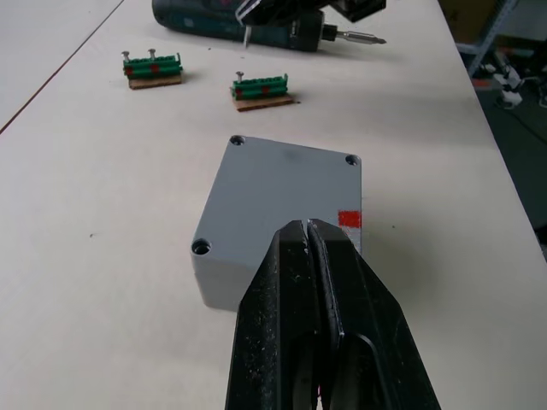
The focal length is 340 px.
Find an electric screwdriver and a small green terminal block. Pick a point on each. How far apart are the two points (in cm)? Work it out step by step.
Electric screwdriver: at (202, 17), depth ≈ 31.9 cm
Small green terminal block: at (268, 87), depth ≈ 27.5 cm
Offset in the image plane ≈ 10.5 cm
Depth offset = 31.9 − 27.5 = 4.4 cm
Distance = √(offset in the image plane² + depth offset²) = √(10.5² + 4.4²) = 11.4 cm
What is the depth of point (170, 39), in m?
0.333
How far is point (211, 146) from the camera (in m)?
0.250
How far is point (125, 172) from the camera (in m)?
0.228
